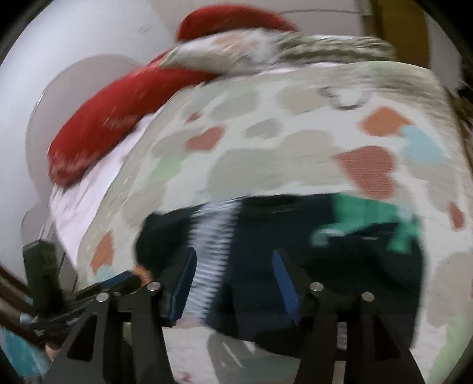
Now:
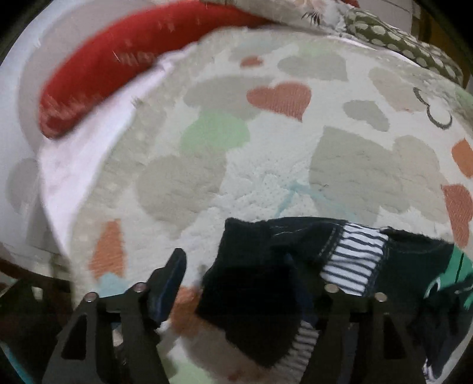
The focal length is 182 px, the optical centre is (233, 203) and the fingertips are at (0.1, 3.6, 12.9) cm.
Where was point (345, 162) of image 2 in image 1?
[233, 168]
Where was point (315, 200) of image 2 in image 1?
[210, 197]
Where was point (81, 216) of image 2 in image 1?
[88, 234]
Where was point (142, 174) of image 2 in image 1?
[125, 203]
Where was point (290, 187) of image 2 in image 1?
[196, 193]
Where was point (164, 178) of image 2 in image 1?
[137, 202]
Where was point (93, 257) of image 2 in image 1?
[94, 258]
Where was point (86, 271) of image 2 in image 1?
[88, 269]
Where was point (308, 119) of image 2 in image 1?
[217, 148]
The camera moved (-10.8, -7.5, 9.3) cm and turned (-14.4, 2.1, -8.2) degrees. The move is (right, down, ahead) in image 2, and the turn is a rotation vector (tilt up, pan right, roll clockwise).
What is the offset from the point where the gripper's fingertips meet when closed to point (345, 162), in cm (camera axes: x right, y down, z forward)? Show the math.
Same point in image 1: (233, 168)
Lens distortion: too large to triangulate
Depth by eye ≈ 15.3 cm
Right of the camera ≈ 11.1 cm
Down from the camera ≈ -4.1 cm
Offset = (right, down, depth) - fingertips = (11.1, -4.1, 15.3) - (0.1, 3.6, 12.9) = (11.0, -7.7, 2.4) cm
Would closing now pinch that exact spot? no
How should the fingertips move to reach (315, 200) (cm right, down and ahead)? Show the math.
Same point in image 1: (210, 197)
Lens distortion: small
Without the rotation = (210, 197) rotated by (14.4, -2.1, 8.2) degrees = (207, 146)
Disparity in x = 207 - 315 = -108 px
Pixels from centre = 207 - 233 = -26 px
Depth = (focal length × move right - pixels from centre × move ahead) / disparity = (182 × (-10.8) - (-26) × 9.3) / (-108) = (-1965.6 - (-241.8)) / (-108) = -1723.8 / (-108) = 16.0 cm
Right of the camera ≈ 7.7 cm
Down from the camera ≈ -0.3 cm
Offset = (right, down, depth) - fingertips = (7.7, -0.3, 16.0) - (0.1, 3.6, 12.9) = (7.6, -3.9, 3.1) cm
Would closing now pinch that exact spot? no
